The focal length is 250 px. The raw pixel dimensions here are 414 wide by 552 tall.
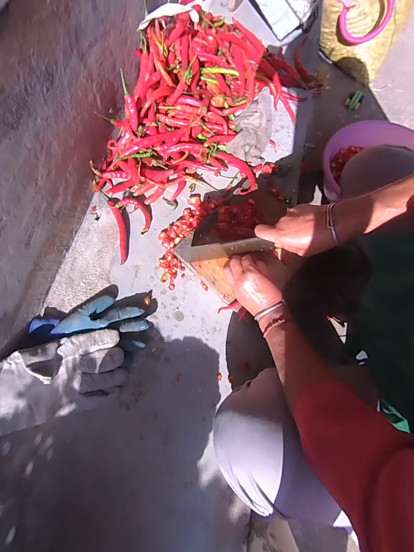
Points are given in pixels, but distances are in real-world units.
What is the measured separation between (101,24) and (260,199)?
484 millimetres

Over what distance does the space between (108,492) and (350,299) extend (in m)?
0.703

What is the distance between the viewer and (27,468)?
45.7cm

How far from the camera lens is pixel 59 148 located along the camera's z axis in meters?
0.430

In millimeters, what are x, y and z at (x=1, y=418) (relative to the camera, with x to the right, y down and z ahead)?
(-352, 237, 452)

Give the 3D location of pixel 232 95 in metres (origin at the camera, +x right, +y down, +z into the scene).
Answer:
(0.065, -0.473, 0.600)

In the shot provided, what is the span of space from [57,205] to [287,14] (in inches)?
31.66

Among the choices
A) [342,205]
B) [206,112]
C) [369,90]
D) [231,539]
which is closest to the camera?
[342,205]

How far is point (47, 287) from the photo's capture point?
50.4 centimetres

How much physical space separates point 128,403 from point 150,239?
313mm

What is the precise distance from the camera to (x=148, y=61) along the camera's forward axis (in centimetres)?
58.4

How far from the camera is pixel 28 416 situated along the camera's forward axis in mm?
467

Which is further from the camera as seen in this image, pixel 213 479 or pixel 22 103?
pixel 213 479

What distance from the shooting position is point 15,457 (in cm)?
45.7

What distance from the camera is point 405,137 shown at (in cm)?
74.8

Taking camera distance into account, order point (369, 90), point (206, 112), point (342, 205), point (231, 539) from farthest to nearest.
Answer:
point (369, 90)
point (206, 112)
point (231, 539)
point (342, 205)

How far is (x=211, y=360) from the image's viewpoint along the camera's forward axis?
48.5 centimetres

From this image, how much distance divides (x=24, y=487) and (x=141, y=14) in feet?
3.330

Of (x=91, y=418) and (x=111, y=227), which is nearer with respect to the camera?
(x=91, y=418)

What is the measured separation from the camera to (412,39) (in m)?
1.057

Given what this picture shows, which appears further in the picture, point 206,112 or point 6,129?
point 206,112

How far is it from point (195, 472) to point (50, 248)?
0.469 metres

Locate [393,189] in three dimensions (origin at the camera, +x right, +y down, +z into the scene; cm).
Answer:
(22.0, -10.6, 29.2)
